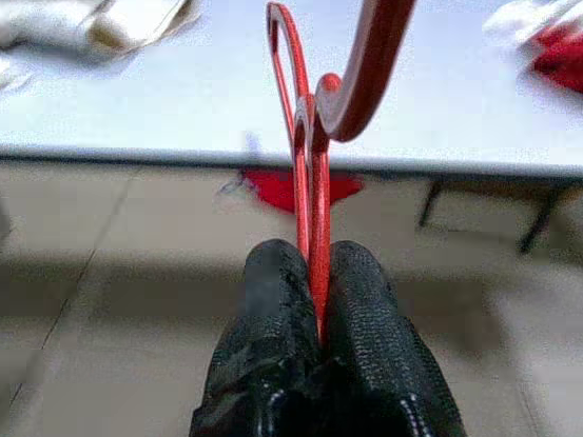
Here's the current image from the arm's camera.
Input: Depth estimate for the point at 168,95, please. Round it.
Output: 41 cm
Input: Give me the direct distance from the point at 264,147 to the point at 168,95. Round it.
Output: 13 cm
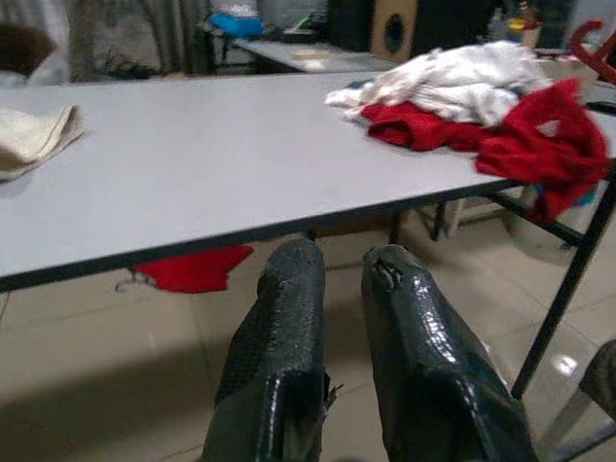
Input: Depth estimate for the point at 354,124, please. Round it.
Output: 66 cm
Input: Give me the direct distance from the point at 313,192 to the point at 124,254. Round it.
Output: 20 cm
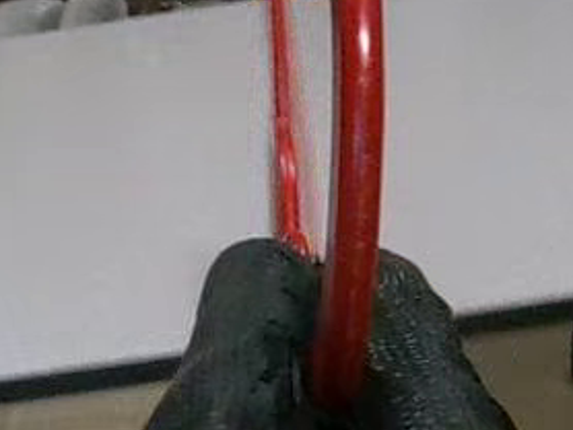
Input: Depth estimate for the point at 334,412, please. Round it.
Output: 7 cm
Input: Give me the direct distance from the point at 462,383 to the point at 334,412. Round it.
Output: 1 cm
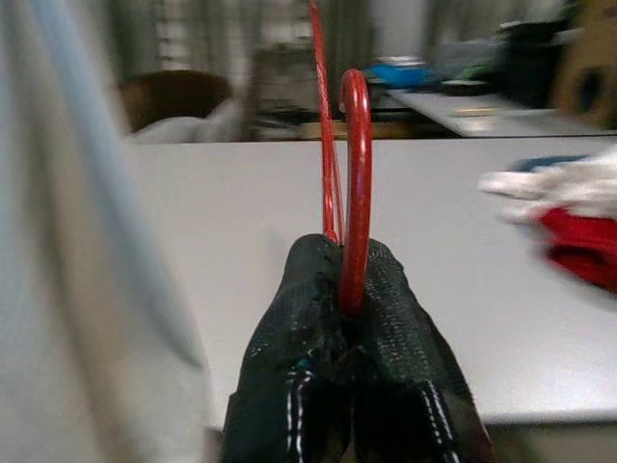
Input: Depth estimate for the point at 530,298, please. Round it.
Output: 35 cm
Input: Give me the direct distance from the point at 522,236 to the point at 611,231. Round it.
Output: 9 cm
